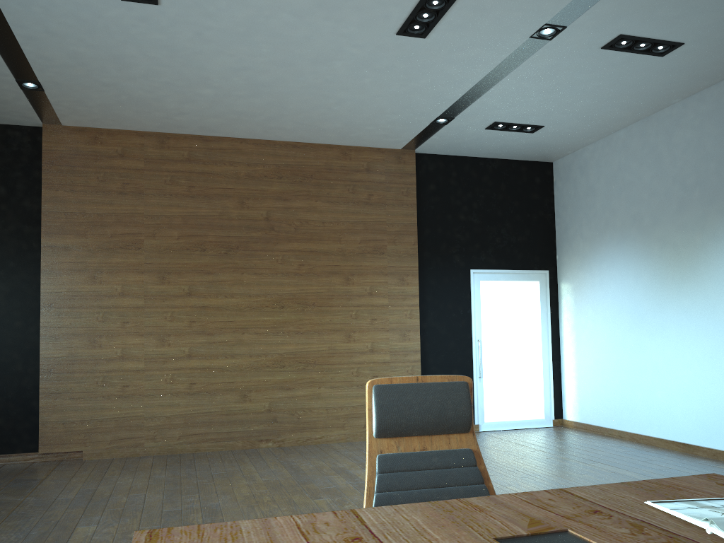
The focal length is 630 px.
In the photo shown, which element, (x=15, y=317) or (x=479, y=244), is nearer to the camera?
(x=15, y=317)

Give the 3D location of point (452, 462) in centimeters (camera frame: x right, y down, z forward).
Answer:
(32, 57, 218)

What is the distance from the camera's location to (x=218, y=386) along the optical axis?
731cm

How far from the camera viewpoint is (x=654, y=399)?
702 cm

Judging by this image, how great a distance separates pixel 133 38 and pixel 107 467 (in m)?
4.12

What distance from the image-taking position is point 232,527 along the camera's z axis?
5.11 ft

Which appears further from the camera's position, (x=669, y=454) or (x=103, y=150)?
(x=103, y=150)

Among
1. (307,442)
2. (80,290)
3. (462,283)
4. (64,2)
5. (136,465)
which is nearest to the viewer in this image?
(64,2)

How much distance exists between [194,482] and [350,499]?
1588 mm

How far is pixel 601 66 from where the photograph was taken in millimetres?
5761

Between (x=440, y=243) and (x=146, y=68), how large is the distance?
13.9 feet

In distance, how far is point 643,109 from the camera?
6.87m

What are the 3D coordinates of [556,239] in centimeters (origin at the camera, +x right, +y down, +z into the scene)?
(274, -86, 883)

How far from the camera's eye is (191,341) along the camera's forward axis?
725 cm

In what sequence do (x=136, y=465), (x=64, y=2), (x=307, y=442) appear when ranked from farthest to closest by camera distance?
(x=307, y=442), (x=136, y=465), (x=64, y=2)

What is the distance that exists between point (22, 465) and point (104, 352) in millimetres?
1412

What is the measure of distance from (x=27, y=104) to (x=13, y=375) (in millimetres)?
2864

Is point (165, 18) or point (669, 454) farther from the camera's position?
point (669, 454)

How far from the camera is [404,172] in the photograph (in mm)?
8142

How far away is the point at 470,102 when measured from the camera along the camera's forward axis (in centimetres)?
659

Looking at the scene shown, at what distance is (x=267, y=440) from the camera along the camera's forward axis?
740 centimetres

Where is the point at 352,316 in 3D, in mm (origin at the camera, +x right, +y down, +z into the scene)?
(-119, 199, 7817)

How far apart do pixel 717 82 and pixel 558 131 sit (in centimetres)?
179
